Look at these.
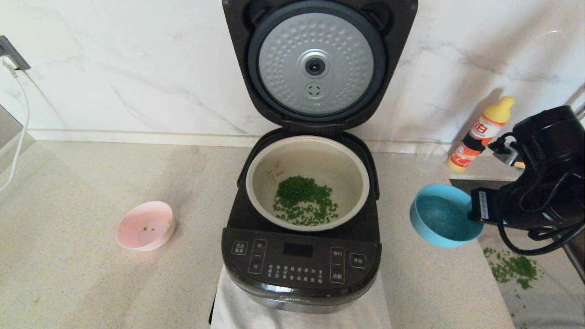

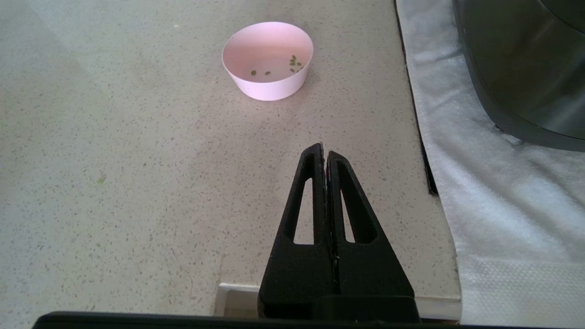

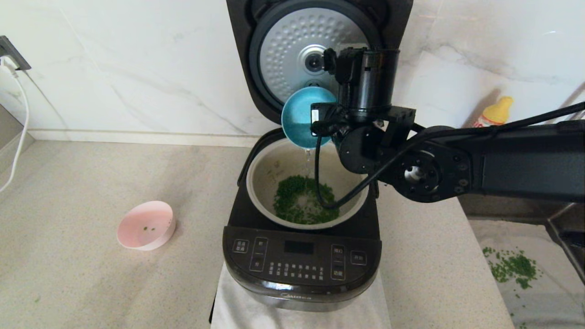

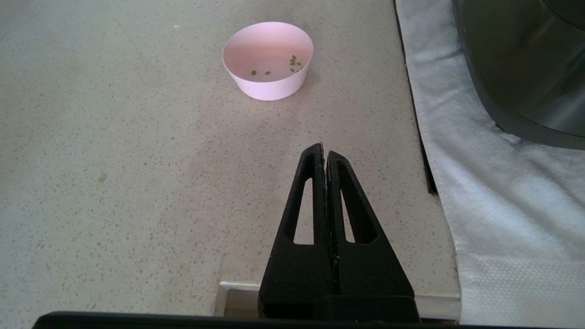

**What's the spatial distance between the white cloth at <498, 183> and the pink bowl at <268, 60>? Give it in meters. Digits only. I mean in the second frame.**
0.342

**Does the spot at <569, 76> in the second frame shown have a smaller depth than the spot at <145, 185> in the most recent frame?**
yes

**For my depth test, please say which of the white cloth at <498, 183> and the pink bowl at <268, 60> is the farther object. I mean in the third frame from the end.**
pink bowl

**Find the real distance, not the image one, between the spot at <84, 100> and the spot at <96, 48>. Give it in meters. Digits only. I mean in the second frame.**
0.122

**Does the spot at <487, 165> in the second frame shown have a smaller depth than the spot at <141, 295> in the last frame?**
no

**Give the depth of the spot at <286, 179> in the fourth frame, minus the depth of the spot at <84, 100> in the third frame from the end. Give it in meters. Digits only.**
-0.078

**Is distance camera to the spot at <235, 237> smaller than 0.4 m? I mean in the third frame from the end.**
yes

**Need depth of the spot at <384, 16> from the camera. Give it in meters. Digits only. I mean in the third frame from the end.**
0.513

